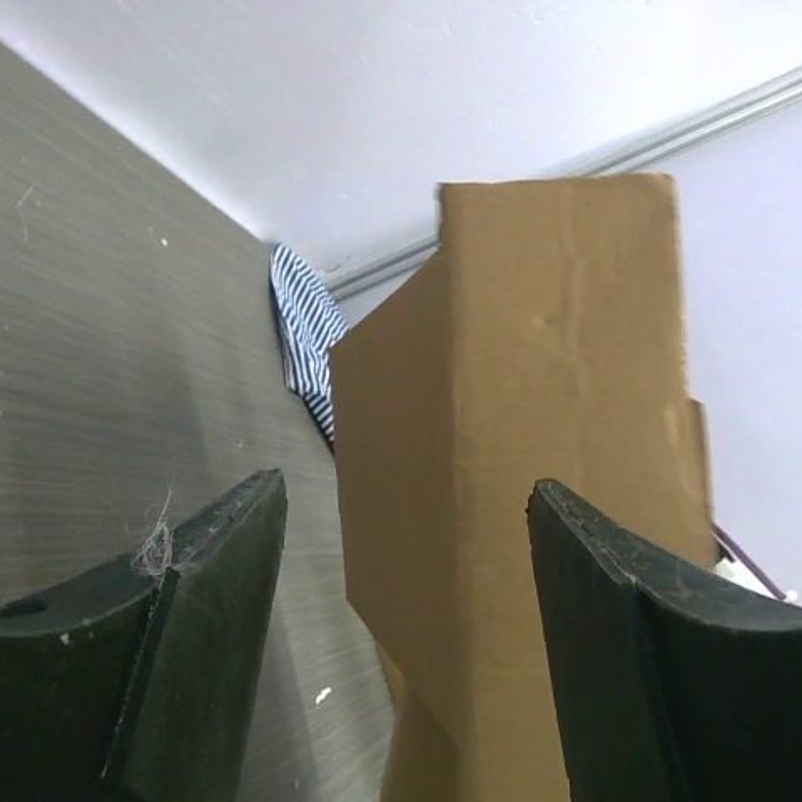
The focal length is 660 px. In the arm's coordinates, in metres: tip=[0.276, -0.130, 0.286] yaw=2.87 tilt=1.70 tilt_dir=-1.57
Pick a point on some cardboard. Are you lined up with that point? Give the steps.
Cardboard: pixel (522, 363)
Going straight down, the gripper lands: left of the image
Error right in the image ≈ -0.001 m
Error up in the image ≈ 0.023 m
Image right, in the arm's axes = (cos(yaw), sin(yaw)) = (cos(2.87), sin(2.87)) = (-0.963, 0.268)
Image up, in the arm's axes = (-sin(yaw), cos(yaw)) = (-0.268, -0.963)
Move = error right × image right + error up × image up = -0.001 × (-0.963, 0.268) + 0.023 × (-0.268, -0.963) = (-0.005, -0.022) m
New position = tip + move = (0.276, -0.130) + (-0.005, -0.022) = (0.271, -0.152) m
Length of the move = √((-0.005)² + (-0.022)²) = 0.023 m
Lined up (within 0.02 m)? 0.023 ≥ 0.02, so no
